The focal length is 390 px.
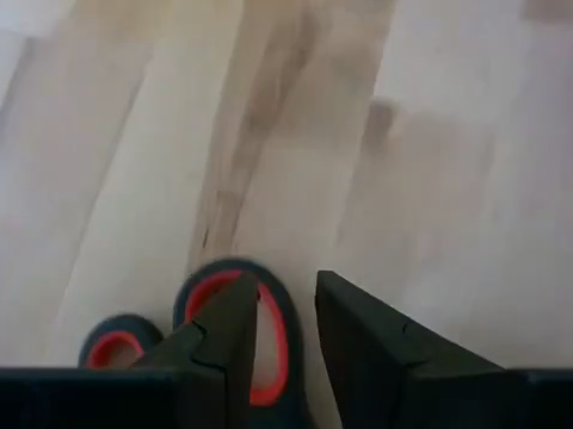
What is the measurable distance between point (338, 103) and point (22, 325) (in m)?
0.140

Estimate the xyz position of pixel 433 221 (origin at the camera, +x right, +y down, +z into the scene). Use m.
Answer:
(0.049, 0.002, 0.133)

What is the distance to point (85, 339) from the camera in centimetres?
12.7

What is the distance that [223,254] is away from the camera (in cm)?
13.3

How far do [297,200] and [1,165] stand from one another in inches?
4.62

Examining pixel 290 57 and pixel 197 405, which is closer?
pixel 197 405

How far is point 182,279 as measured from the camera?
13.1 centimetres

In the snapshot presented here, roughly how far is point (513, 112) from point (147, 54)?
0.138 m

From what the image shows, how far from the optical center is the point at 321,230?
13.4 cm

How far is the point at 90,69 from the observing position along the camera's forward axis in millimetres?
150

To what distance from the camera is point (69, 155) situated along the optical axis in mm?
143

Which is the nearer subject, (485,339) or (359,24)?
(485,339)

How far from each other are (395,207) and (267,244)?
0.148 feet

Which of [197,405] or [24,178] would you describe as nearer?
[197,405]

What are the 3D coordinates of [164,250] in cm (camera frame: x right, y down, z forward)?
(-4.3, 1.3, 13.3)

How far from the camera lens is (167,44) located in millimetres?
152

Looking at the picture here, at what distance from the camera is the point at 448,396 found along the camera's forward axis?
5.0cm
